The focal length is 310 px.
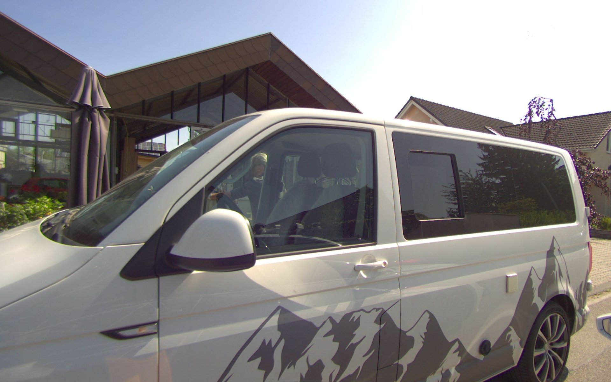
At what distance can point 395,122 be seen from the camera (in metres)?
1.77

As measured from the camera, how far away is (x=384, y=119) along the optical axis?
5.66 ft

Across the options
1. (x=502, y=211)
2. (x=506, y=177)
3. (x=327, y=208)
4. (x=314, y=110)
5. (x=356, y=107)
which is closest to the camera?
(x=314, y=110)

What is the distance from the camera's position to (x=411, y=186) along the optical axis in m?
1.74

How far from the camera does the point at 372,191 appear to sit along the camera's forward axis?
4.86ft

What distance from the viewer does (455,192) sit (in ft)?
6.30

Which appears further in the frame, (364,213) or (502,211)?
(502,211)

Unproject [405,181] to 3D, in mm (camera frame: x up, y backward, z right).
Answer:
(58, -1674, 520)

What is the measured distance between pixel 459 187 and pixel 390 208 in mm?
678

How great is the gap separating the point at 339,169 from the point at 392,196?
0.36 meters

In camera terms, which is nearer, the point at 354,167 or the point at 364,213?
the point at 364,213

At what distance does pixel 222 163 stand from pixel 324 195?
2.83 ft

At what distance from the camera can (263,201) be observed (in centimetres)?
296

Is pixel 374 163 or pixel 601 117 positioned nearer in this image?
pixel 374 163

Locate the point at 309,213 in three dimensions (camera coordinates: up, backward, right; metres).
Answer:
(-0.13, -2.06, 0.01)

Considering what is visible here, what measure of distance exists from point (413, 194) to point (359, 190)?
35cm

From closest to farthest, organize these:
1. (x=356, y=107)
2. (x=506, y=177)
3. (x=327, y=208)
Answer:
(x=356, y=107)
(x=327, y=208)
(x=506, y=177)

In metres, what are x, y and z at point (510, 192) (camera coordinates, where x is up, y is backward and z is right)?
(0.00, -2.25, 1.45)

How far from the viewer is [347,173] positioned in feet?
5.59

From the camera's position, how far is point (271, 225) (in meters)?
2.89

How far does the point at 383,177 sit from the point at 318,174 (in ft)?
1.07

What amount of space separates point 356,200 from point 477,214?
39.6 inches

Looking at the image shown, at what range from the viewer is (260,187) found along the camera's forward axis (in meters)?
3.06
